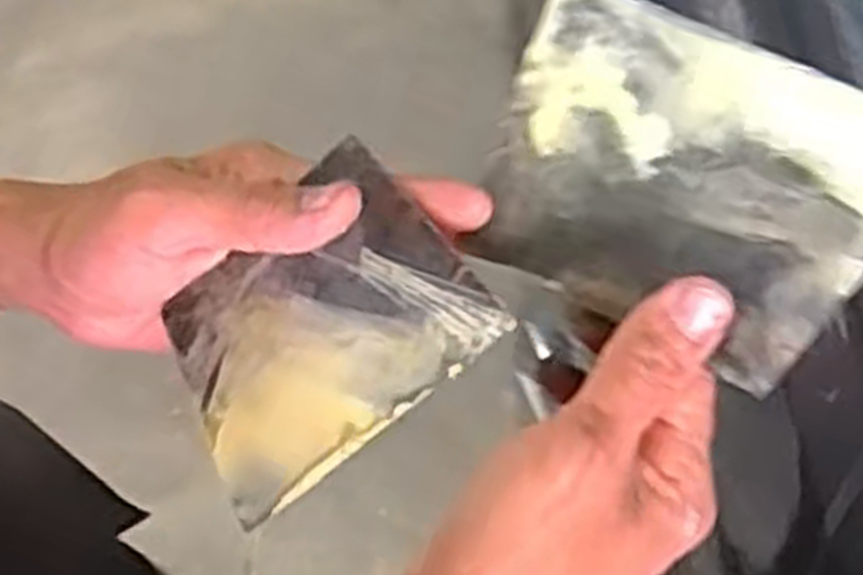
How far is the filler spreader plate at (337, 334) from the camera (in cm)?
40.1
